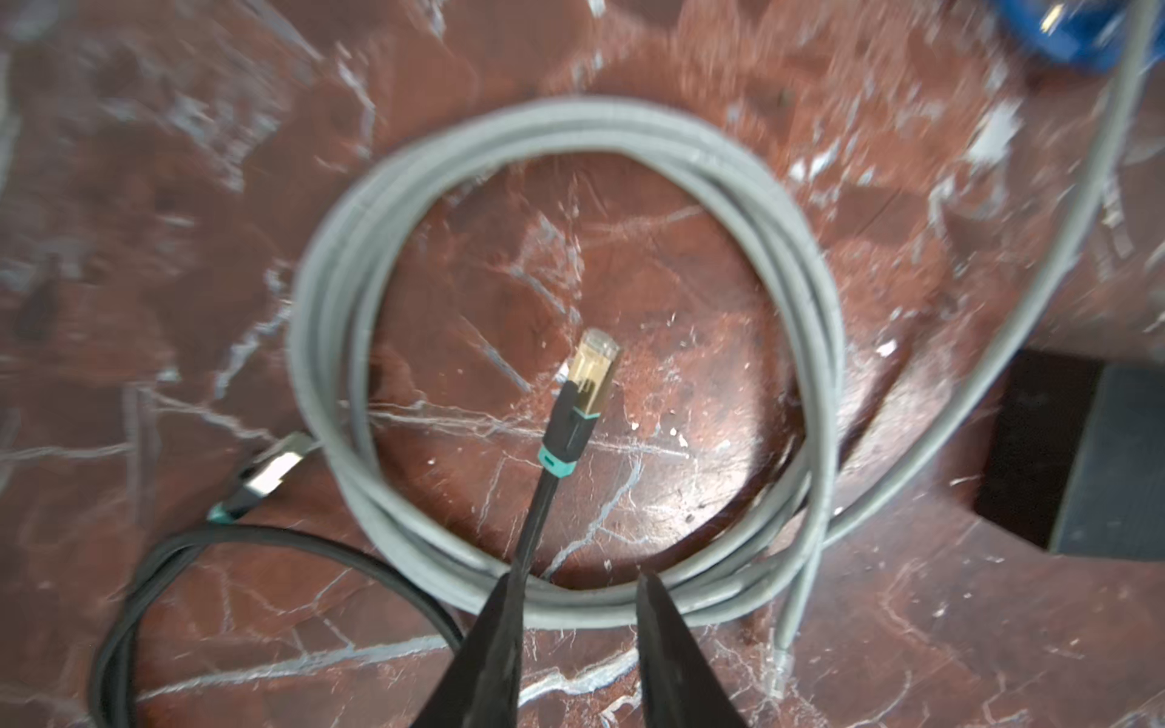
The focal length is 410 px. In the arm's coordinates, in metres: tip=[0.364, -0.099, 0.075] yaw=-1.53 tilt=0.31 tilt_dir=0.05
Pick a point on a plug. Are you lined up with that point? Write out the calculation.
Plug: at (589, 371)
Spot straight below the gripper: (576, 467)
Gap right in the picture: about 0.005 m
Gap up in the picture: about 0.044 m
Picture right, in the arm's axes = (cos(yaw), sin(yaw)) = (cos(-1.53), sin(-1.53)) = (0.041, -0.999)
Picture up, in the arm's axes = (-sin(yaw), cos(yaw)) = (0.999, 0.041)
Move = gap right * picture right + gap up * picture up = 0.005 * (0.041, -0.999) + 0.044 * (0.999, 0.041) = (0.044, -0.003) m
Goal = tip + move = (0.364, -0.099) + (0.044, -0.003) = (0.408, -0.102) m
Length of the move = sqrt(0.044^2 + (-0.003)^2) = 0.044 m
Lined up (within 0.02 m)? 0.044 >= 0.02, so no
